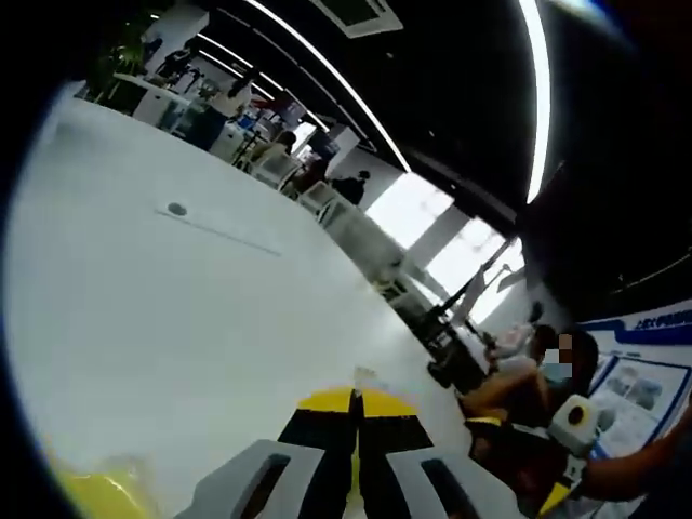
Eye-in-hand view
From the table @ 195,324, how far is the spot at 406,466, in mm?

228 millimetres

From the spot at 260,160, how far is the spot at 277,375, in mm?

2642 millimetres

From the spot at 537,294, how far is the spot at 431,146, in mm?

3460 millimetres

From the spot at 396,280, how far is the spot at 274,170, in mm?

1894 millimetres

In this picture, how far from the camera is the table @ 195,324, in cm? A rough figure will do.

19 centimetres

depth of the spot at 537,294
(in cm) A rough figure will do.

335 centimetres

